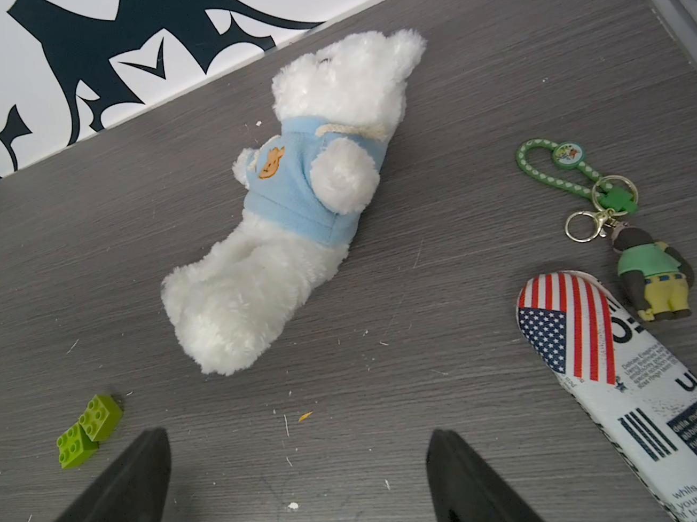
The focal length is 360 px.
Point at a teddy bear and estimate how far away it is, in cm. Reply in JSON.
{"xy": [233, 297], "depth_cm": 23.5}
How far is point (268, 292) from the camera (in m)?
0.254
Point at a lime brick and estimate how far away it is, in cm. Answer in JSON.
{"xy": [101, 417], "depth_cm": 38.1}
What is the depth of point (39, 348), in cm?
49.9
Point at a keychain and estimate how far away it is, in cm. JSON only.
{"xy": [656, 274], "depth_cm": 23.8}
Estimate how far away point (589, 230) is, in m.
0.281
